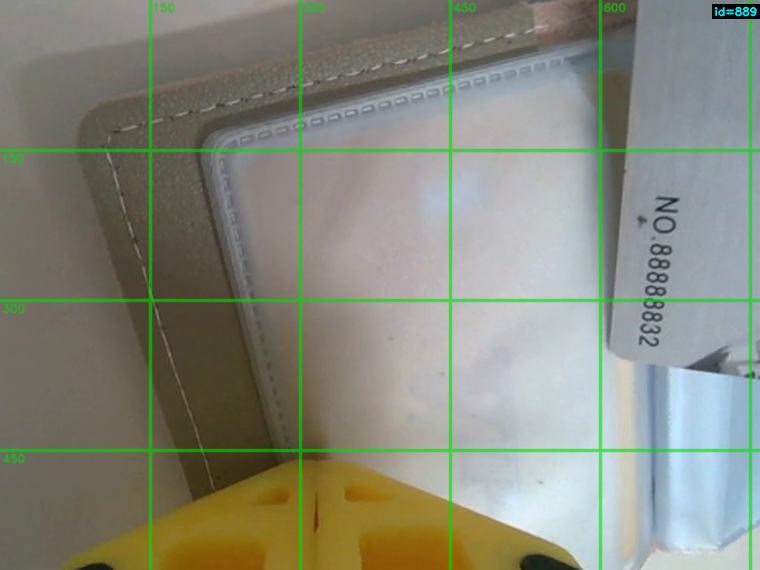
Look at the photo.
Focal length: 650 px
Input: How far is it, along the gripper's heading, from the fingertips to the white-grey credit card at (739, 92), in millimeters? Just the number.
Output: 9
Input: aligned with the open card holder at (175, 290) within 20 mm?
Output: no
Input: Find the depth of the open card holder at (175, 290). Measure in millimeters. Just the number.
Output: 81
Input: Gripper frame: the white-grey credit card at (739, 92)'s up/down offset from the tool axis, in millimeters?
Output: up: 56
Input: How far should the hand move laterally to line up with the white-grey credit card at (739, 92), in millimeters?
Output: right: 51
